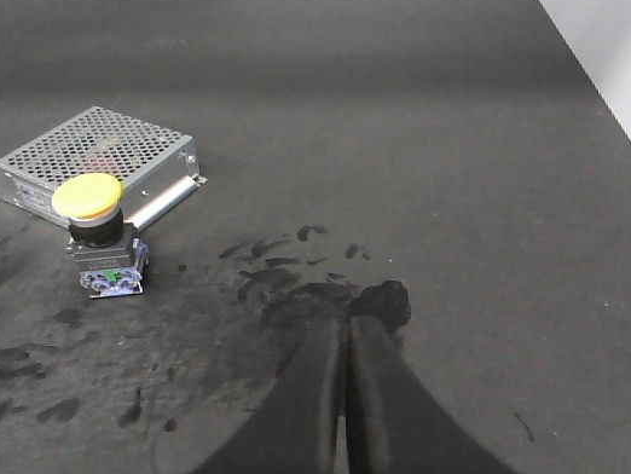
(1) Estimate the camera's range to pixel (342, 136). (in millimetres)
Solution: 526 millimetres.
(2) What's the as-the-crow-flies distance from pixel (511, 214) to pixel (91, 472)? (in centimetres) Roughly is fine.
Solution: 31 centimetres.
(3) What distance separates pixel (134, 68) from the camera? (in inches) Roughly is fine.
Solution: 25 inches.
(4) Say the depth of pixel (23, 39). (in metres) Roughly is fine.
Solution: 0.71 metres.
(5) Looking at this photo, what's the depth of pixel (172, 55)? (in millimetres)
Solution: 669 millimetres.
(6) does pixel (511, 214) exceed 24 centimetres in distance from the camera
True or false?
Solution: True.
